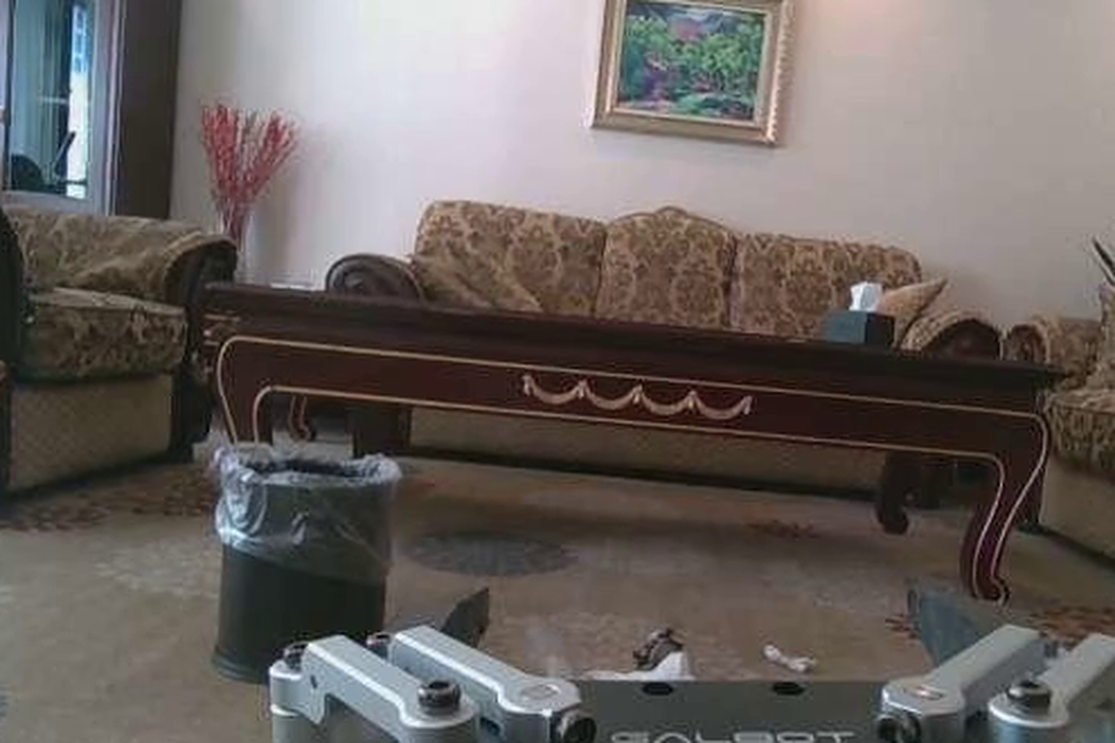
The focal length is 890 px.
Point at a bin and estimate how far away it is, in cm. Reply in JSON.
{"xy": [302, 559], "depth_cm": 109.6}
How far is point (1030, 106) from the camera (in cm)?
380.5
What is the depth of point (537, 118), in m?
3.79
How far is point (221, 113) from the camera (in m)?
3.53
